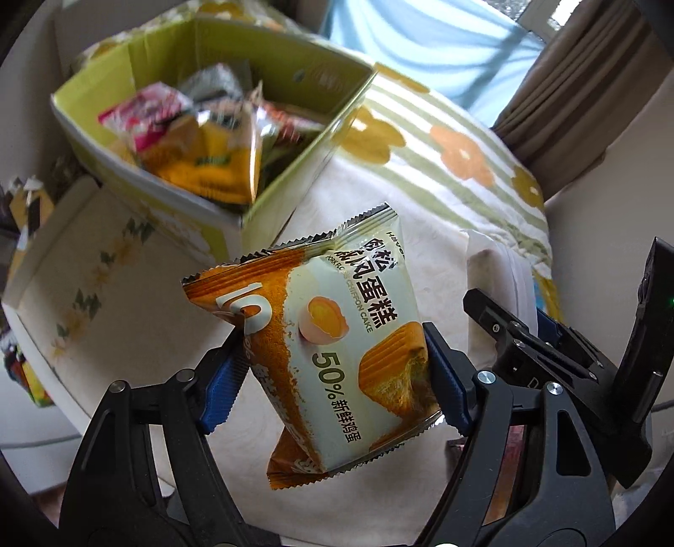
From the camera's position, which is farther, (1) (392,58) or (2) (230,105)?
(1) (392,58)

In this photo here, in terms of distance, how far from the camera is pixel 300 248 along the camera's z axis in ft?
0.326

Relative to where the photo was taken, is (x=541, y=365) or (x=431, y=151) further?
(x=431, y=151)

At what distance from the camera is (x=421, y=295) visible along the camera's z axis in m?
0.270

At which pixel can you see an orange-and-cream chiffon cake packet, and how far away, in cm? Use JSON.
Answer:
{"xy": [333, 340], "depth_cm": 8.3}

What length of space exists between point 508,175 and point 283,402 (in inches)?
43.45

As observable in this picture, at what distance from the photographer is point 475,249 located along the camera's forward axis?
6.71 inches

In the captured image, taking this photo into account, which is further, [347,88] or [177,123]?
[347,88]

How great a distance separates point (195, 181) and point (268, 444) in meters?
0.201

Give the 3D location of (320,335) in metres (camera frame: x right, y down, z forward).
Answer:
(-0.005, 0.026, 0.083)

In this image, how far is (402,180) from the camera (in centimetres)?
62.0

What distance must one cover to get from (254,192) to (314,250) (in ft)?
0.157

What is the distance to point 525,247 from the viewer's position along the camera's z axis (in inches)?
26.66

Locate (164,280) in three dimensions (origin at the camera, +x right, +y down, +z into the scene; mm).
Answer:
(-155, 22, 196)

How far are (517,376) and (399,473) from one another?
0.179 metres

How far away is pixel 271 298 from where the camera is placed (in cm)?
8.6

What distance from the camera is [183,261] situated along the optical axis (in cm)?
20.9

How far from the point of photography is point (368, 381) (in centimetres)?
8.3
